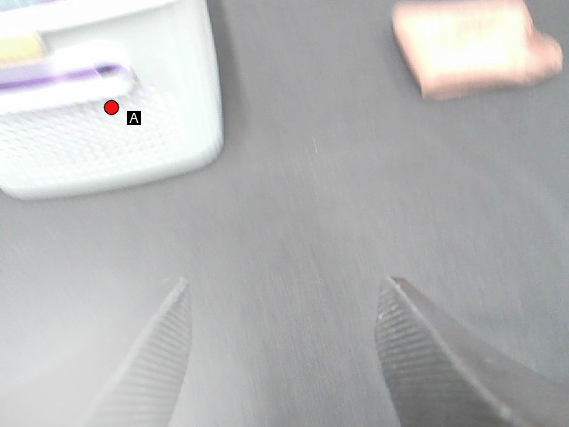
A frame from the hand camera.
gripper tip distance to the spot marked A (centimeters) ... 30.3
